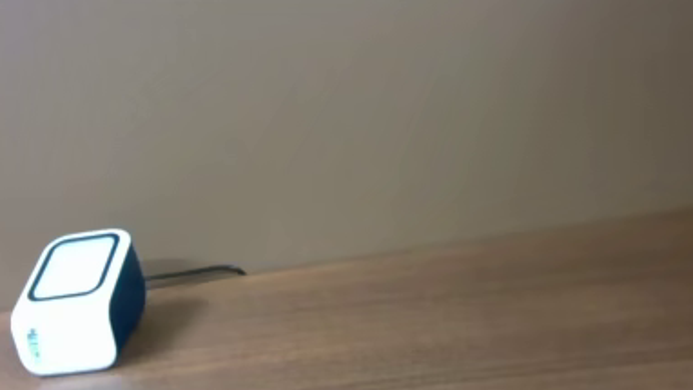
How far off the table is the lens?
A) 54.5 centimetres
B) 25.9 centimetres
B
